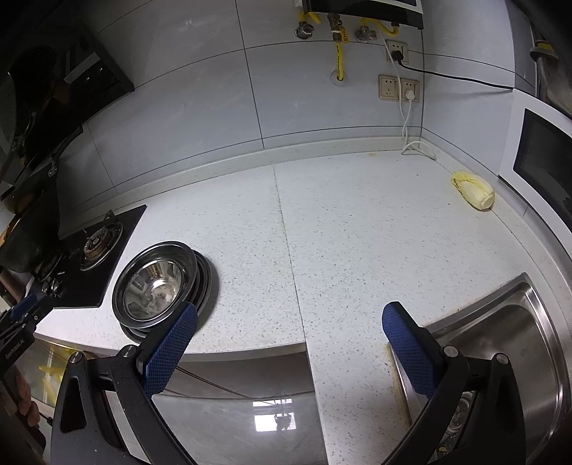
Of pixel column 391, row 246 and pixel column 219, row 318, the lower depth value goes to pixel column 219, row 318.
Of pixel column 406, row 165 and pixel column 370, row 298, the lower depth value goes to pixel column 370, row 298.
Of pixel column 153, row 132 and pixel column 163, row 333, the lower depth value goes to pixel column 163, row 333.
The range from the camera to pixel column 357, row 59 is 458 mm.
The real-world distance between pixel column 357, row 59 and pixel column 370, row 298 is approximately 643 mm.
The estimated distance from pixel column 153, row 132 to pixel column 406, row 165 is 784 mm.
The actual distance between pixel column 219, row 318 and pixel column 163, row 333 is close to 241 mm.
